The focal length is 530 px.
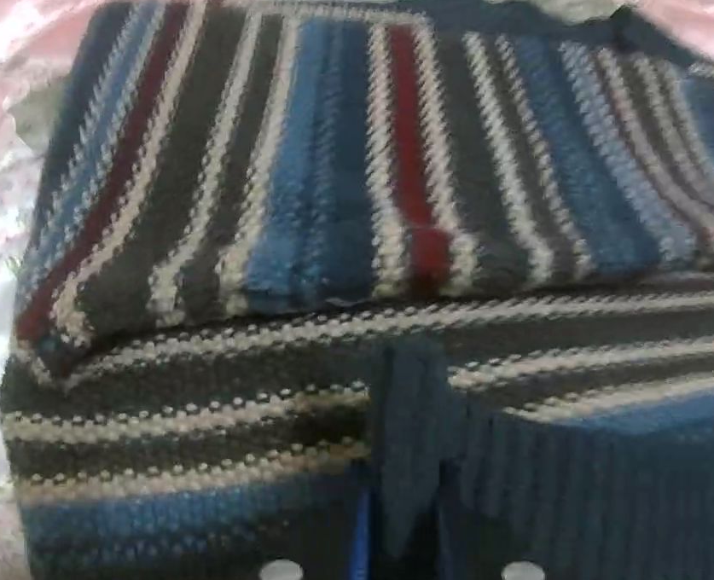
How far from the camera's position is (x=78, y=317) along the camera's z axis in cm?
14.0

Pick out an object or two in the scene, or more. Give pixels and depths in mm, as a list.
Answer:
- striped knitted sweater [398,174]: 191 mm

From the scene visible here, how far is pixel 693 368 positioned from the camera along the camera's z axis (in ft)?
0.560

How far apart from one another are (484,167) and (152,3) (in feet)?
0.570

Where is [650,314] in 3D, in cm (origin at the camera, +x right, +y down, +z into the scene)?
(11.5, 0.7, 18.4)

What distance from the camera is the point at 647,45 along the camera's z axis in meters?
0.279

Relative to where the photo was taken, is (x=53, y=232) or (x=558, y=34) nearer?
(x=53, y=232)

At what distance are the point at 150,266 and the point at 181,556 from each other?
86 millimetres

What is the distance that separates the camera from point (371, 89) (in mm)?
217

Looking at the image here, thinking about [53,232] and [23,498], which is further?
[53,232]

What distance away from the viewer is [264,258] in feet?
0.523

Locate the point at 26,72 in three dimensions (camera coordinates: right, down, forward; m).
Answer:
(-0.165, -0.112, 0.208)

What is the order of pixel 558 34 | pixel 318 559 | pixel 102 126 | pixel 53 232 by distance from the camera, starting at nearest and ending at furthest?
pixel 318 559 → pixel 53 232 → pixel 102 126 → pixel 558 34

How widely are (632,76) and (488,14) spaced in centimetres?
8.7

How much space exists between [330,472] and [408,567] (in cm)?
3.9

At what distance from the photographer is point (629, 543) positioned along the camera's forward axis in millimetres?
129

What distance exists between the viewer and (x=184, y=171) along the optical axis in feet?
0.604

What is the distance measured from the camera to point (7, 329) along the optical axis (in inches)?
5.95
